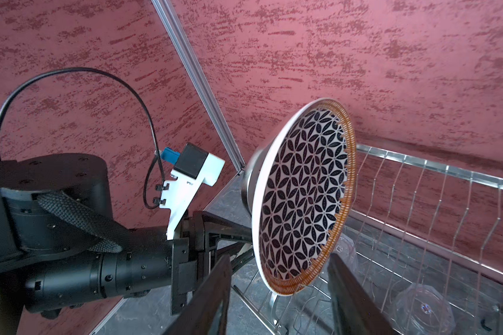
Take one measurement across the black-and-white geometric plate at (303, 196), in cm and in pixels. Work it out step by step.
Physical size ≈ 18.7 cm
Edges: (300, 109), (302, 289)
Size in the image = sqrt((302 - 300)^2 + (289 - 109)^2) = 180 px
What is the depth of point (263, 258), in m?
0.18
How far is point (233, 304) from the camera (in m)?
0.50
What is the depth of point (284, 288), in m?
0.20
